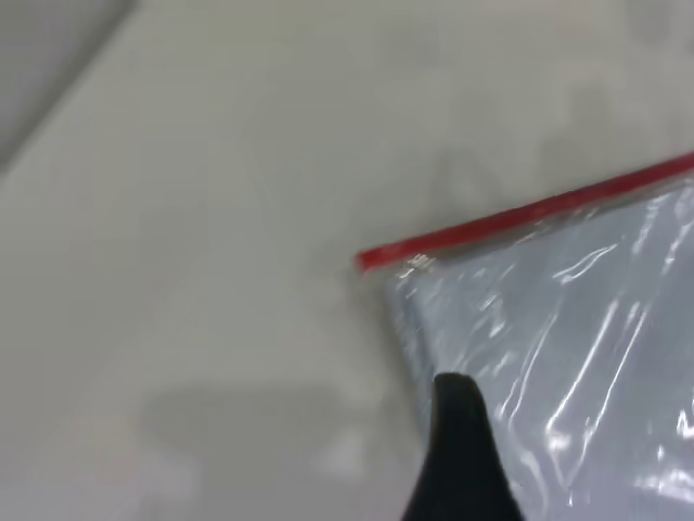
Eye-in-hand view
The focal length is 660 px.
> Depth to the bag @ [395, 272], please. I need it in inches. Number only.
14.2
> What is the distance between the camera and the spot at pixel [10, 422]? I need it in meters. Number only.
0.322
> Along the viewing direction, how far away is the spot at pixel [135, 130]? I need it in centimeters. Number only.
36.3
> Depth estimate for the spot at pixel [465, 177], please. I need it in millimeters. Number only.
381
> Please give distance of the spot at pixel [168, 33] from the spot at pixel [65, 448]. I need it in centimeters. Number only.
23.0
